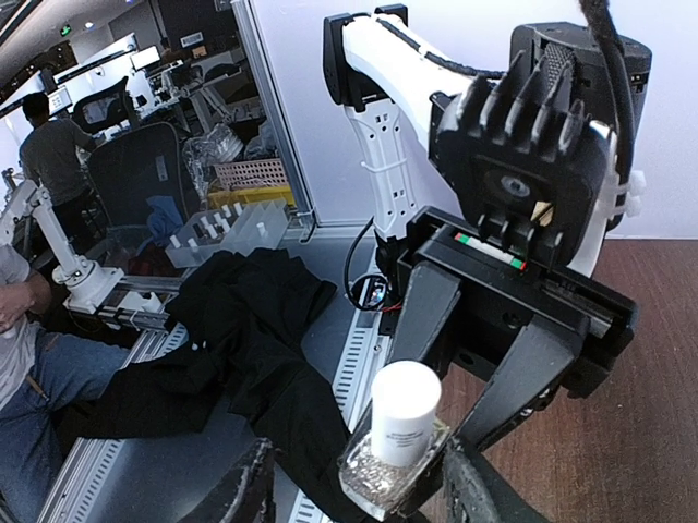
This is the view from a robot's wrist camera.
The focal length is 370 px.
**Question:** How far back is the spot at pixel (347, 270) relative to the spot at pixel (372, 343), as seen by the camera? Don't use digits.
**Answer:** eleven centimetres

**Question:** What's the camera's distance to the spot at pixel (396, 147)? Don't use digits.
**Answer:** forty-five centimetres

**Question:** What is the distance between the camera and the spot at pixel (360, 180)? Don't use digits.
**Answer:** seventy-five centimetres

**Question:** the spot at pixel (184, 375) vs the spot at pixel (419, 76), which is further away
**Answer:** the spot at pixel (184, 375)

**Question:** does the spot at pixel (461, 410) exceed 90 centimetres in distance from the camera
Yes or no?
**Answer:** no

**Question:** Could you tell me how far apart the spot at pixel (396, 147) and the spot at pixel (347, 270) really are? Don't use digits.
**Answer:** twenty-nine centimetres

